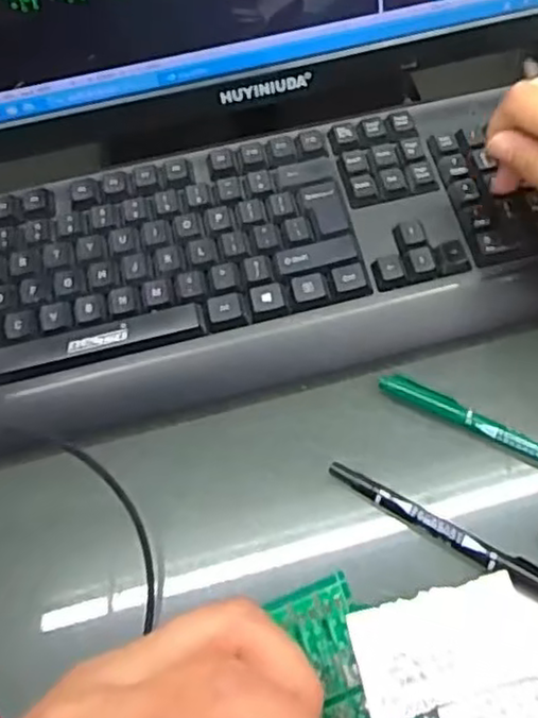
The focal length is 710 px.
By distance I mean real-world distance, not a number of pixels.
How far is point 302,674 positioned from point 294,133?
320 millimetres

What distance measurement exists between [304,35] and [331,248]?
0.424 ft

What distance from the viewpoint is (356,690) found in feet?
0.818

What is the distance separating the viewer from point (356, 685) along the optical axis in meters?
0.250

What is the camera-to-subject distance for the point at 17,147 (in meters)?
0.449

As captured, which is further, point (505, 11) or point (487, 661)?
point (505, 11)

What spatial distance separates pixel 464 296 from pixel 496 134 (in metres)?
0.099

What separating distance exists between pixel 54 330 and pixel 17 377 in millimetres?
30

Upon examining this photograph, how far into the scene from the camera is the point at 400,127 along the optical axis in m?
0.433

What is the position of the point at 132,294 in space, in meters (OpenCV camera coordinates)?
(-0.076, -0.039, 0.409)

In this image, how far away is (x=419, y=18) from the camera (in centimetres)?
39.5

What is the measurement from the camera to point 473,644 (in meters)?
0.240

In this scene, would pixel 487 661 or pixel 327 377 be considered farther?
pixel 327 377

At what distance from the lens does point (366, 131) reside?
434mm

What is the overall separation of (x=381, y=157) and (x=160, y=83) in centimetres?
14.0

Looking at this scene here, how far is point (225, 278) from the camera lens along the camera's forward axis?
0.406 metres

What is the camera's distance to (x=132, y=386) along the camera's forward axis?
1.311 ft

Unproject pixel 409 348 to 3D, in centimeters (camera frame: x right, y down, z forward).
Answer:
(8.1, -0.8, 41.0)

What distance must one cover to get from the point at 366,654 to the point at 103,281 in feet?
0.816

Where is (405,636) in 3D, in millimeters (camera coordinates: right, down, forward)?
(46, 88, 247)

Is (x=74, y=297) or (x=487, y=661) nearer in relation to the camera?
(x=487, y=661)
